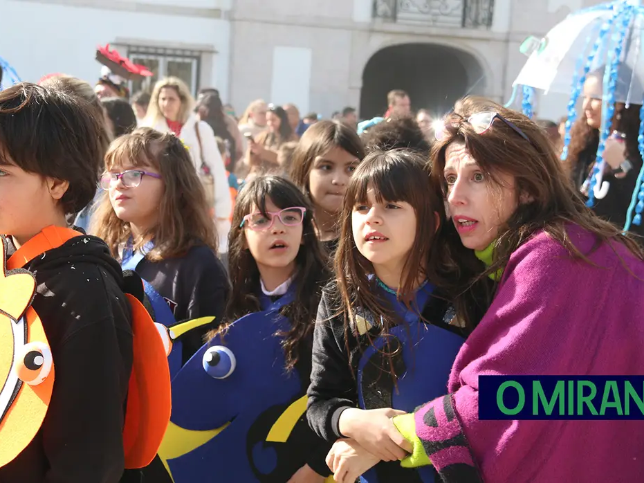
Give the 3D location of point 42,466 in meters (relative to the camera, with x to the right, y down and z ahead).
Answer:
(-0.48, 0.39, 1.37)

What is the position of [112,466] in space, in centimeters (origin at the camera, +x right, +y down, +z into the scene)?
(-35, 38, 135)

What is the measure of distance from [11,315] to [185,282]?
1313 millimetres

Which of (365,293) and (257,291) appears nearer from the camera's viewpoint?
(365,293)

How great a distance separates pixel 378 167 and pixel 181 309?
1.00 m

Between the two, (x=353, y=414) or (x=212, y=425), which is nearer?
(x=353, y=414)

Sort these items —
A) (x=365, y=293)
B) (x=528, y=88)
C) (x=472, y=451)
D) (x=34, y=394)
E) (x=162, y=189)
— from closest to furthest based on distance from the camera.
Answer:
(x=34, y=394) < (x=472, y=451) < (x=365, y=293) < (x=162, y=189) < (x=528, y=88)

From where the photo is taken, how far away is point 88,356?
133 cm

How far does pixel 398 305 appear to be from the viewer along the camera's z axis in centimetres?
187

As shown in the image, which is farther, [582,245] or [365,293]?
[365,293]

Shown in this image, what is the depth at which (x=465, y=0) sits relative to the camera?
1550cm

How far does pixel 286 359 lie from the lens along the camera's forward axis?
2293 mm

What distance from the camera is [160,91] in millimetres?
5725

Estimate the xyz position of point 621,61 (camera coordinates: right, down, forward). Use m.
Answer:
(1.45, -0.87, 3.96)

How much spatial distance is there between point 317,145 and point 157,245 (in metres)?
0.72

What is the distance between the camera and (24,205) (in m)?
1.46

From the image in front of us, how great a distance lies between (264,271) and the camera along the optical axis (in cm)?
260

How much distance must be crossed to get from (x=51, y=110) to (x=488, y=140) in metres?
0.89

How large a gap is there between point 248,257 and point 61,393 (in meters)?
1.32

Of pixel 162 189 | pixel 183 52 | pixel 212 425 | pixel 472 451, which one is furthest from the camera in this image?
pixel 183 52

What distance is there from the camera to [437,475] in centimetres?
179

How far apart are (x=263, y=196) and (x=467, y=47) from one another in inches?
541

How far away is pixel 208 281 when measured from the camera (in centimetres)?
267
